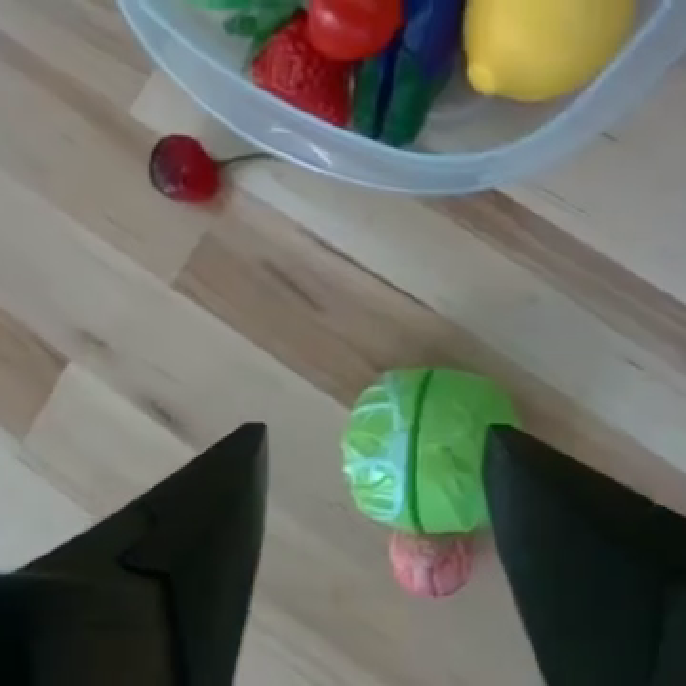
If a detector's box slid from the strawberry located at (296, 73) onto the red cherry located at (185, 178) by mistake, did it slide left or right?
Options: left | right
left
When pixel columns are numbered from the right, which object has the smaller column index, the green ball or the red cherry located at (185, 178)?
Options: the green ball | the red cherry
the green ball
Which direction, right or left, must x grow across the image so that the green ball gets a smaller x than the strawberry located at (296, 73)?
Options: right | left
left
